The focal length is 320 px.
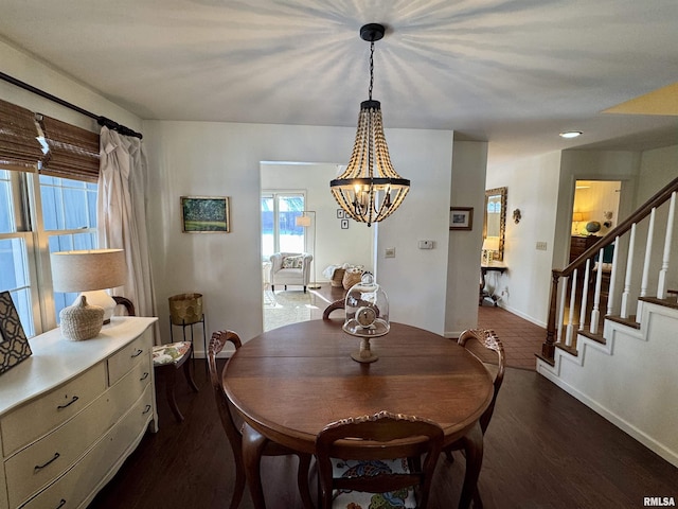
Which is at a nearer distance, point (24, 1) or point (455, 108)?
point (24, 1)

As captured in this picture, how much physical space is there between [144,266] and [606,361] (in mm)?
3881

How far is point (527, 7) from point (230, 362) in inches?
84.3

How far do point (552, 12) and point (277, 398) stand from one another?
6.75 feet

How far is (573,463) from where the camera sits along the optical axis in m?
1.95

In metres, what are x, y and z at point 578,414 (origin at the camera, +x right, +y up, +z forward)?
(1.86, -1.24, 2.46)

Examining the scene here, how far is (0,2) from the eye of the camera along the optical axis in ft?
4.50

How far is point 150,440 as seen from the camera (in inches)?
83.8

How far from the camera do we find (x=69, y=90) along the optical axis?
215 cm

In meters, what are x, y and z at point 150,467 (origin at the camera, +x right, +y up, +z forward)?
(-1.13, -1.27, 1.91)

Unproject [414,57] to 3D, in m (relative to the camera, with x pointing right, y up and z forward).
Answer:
(0.44, 1.14, 1.83)

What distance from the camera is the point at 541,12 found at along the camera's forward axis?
4.62 ft

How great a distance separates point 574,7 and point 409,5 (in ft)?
2.36

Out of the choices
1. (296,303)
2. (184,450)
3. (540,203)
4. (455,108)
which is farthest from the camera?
(296,303)

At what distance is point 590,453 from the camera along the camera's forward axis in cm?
205

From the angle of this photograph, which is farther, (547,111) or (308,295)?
(308,295)

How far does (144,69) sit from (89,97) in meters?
0.69

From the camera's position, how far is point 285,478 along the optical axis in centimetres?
183

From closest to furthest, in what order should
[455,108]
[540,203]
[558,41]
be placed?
[558,41], [455,108], [540,203]

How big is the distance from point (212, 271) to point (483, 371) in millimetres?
2702

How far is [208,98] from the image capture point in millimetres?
2486

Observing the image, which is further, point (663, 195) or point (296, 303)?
point (296, 303)

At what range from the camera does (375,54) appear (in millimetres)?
1813
